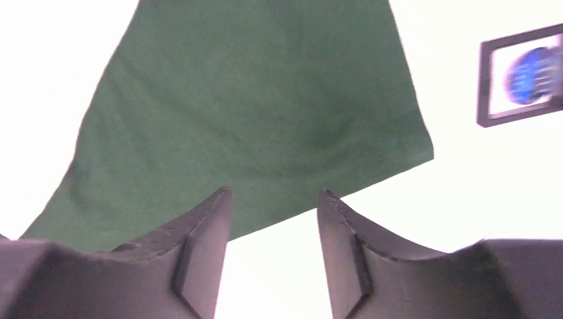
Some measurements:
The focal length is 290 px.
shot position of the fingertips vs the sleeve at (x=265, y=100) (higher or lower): lower
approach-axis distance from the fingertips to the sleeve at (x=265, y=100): 94 mm
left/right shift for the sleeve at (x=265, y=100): 7 mm left
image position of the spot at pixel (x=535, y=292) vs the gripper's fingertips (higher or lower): lower
